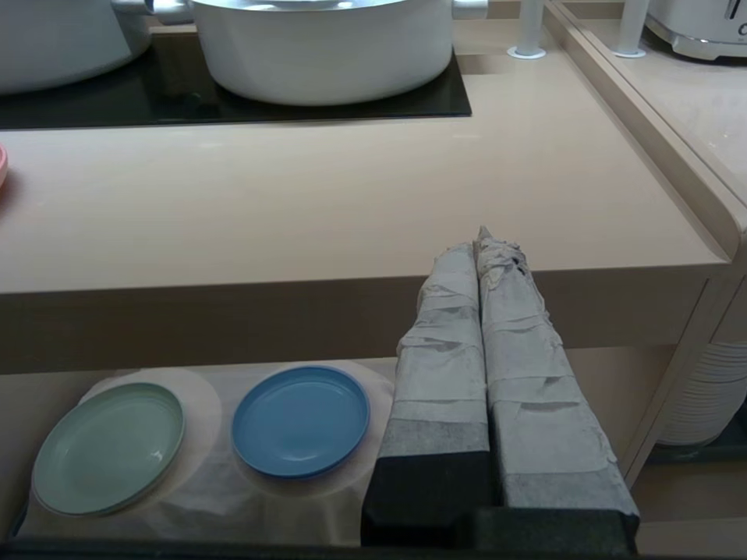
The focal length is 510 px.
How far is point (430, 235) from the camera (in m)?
0.399
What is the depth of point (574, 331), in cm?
41.3
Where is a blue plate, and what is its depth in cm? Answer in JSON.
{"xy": [302, 414], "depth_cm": 74.1}
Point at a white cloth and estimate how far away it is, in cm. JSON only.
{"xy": [216, 501], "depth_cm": 66.1}
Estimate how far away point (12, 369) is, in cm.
39.6
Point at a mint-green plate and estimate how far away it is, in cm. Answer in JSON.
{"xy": [111, 443], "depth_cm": 71.0}
